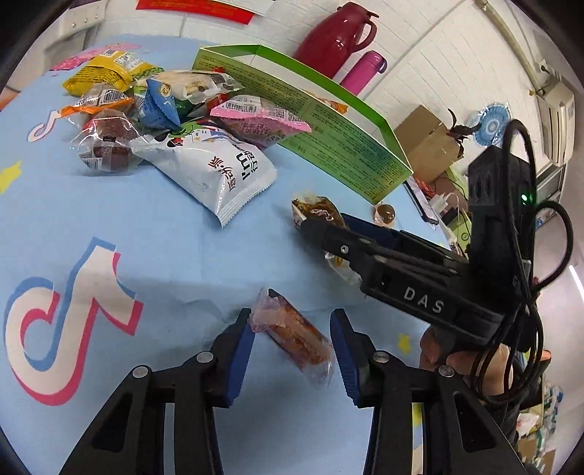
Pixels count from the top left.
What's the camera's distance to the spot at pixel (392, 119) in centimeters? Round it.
About 71 centimetres.
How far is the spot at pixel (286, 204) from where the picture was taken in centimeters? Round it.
About 19 centimetres.
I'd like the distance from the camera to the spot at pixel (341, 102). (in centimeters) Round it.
About 33 centimetres.
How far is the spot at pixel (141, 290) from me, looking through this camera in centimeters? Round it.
About 10 centimetres.
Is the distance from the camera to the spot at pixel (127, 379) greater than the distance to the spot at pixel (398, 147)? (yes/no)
No.
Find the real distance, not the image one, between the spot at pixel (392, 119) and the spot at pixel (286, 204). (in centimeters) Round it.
About 83 centimetres.
